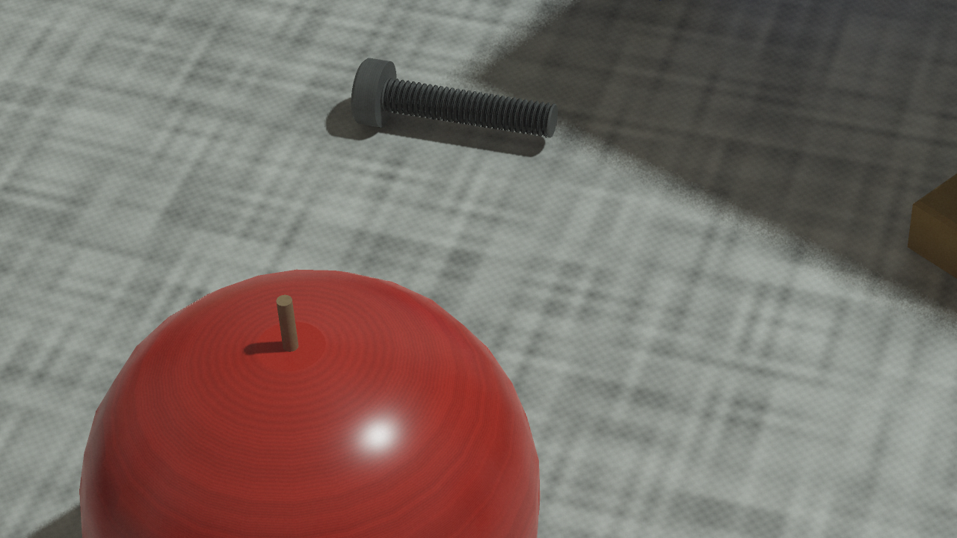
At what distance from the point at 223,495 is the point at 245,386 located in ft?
0.059

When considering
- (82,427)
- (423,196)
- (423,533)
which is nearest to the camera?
(423,533)

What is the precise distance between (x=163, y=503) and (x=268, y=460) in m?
0.019

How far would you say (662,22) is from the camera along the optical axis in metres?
0.528

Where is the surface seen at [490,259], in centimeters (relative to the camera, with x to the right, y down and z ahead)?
(0.2, -0.2, 47.0)

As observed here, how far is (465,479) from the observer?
13.72 inches

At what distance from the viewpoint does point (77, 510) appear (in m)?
0.424

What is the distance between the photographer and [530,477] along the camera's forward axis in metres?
0.366

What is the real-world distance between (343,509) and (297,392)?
20 millimetres

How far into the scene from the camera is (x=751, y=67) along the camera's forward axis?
1.686 feet

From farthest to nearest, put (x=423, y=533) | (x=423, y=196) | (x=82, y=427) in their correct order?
(x=423, y=196) → (x=82, y=427) → (x=423, y=533)

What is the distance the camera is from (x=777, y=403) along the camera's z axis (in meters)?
0.436

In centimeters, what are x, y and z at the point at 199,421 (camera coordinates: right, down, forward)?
(-4.4, 2.4, 34.6)

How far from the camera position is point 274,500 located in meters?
0.338

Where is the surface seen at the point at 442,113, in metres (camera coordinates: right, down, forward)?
(-0.008, -0.035, 0.494)

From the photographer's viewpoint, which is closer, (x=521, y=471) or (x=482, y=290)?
(x=521, y=471)

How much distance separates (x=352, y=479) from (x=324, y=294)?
0.122 ft

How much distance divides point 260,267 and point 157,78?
73mm

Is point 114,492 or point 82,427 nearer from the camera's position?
point 114,492

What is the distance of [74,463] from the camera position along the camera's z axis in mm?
432

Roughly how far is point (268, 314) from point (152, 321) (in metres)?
0.108

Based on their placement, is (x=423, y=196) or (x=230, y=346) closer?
(x=230, y=346)

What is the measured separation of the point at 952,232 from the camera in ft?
1.483
